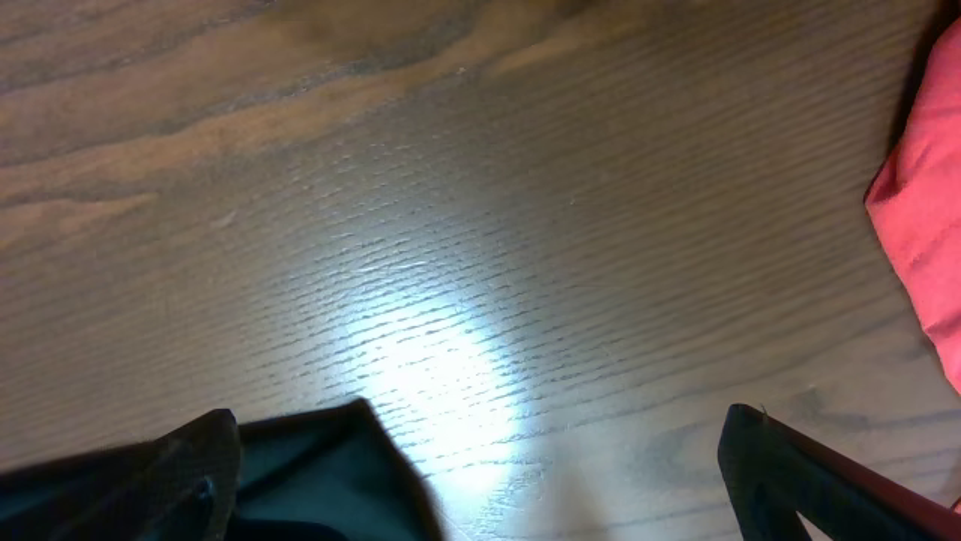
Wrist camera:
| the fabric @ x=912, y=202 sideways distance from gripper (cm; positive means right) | 18 |
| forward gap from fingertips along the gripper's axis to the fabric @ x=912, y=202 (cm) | 12 |
